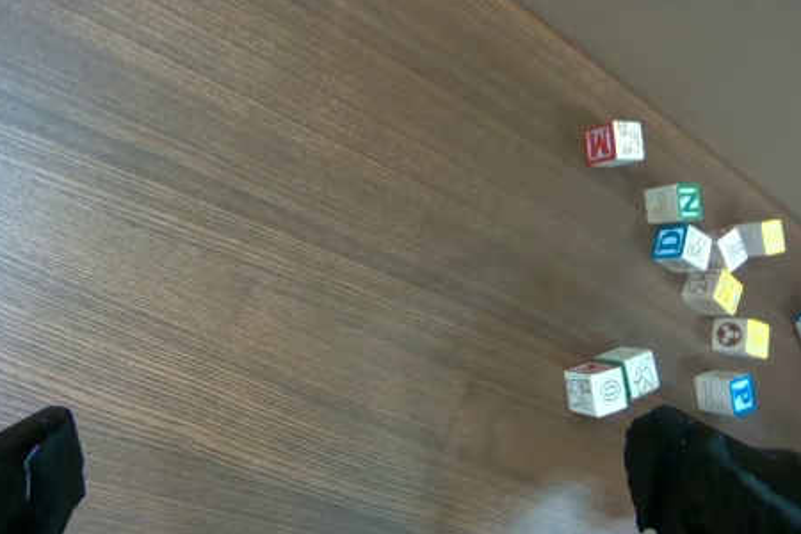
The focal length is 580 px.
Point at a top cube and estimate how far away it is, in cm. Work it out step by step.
Position in the image: (614, 141)
Endpoints: (587, 146), (642, 141)
Apparent span = sqrt((642 - 587)^2 + (146 - 141)^2) = 55 px
Actual span: about 4.0 cm
Distance from the camera = focal length * actual span / apparent span = 580 * 4.0 / 55 = 42.2 cm
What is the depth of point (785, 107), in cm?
45.3
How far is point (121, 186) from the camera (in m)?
0.317
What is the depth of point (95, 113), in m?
0.315
